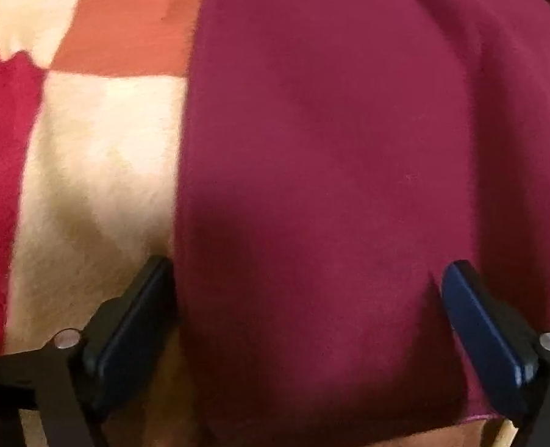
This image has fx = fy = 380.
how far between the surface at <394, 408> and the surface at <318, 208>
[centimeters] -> 6.9 cm or so.
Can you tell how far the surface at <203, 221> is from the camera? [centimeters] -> That's 10.8 cm.
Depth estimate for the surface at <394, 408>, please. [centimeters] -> About 10.5 cm.
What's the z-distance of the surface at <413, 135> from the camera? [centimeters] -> The camera is 13.9 cm from the surface at <413, 135>.
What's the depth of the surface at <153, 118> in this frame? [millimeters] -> The surface at <153, 118> sits about 123 mm away.
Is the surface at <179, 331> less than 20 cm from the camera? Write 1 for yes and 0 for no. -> 1
